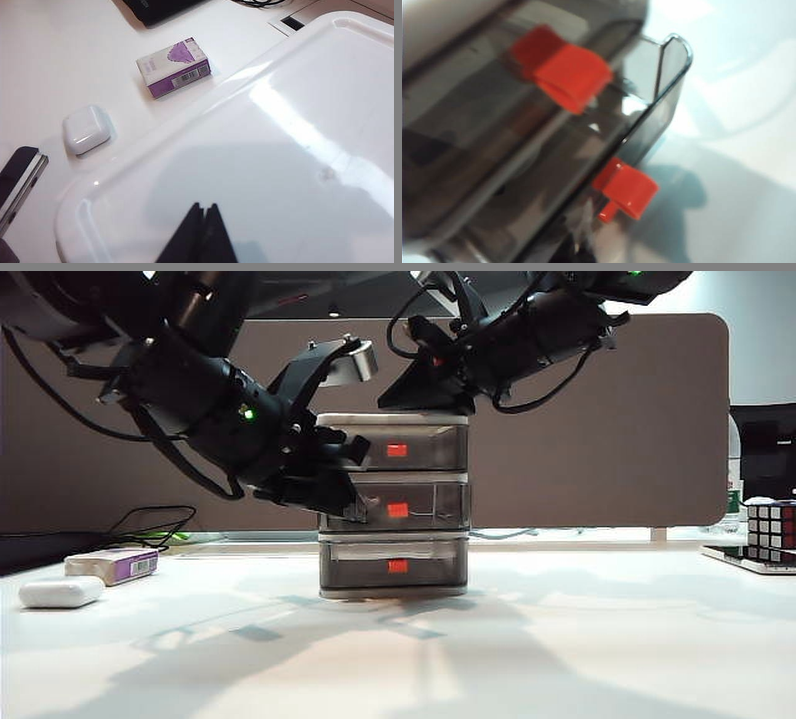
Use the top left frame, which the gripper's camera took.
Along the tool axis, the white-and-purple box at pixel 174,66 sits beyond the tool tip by 0.29 m.
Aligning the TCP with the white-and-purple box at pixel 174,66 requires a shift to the left.
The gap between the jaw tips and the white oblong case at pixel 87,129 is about 0.30 m.
